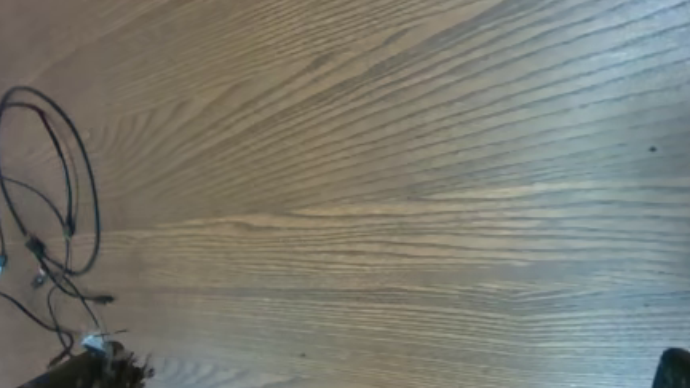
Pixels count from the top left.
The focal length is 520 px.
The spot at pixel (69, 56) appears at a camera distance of 62.6 cm.
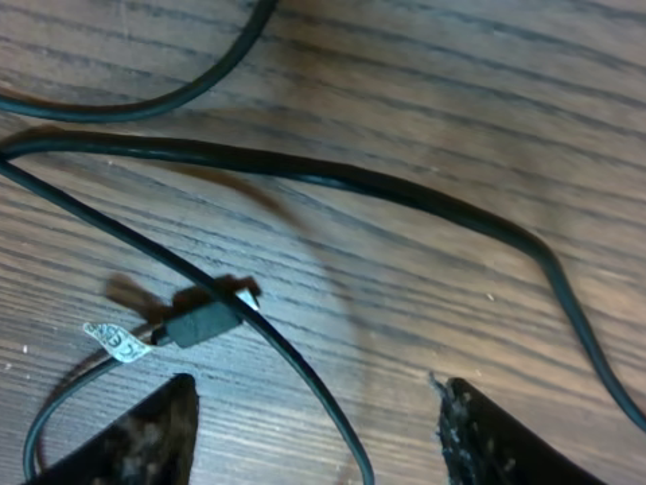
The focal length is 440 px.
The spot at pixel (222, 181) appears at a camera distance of 11.6 cm.
